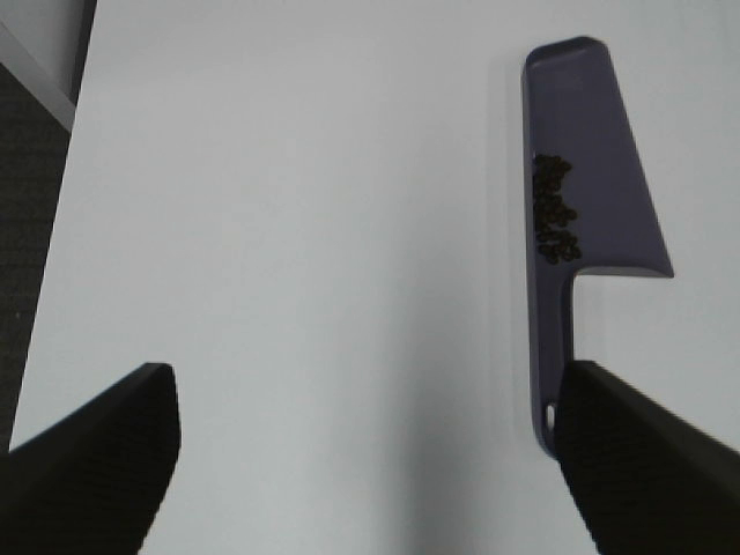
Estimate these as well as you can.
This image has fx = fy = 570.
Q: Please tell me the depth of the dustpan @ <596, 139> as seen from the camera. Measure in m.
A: 0.494 meters
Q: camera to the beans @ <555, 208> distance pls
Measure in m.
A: 0.476 meters
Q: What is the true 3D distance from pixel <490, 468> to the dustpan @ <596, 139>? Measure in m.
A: 0.287 meters
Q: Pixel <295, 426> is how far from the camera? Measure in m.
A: 0.434 meters
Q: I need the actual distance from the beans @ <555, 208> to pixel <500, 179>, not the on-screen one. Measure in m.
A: 0.052 meters
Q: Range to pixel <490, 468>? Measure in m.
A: 0.423 meters
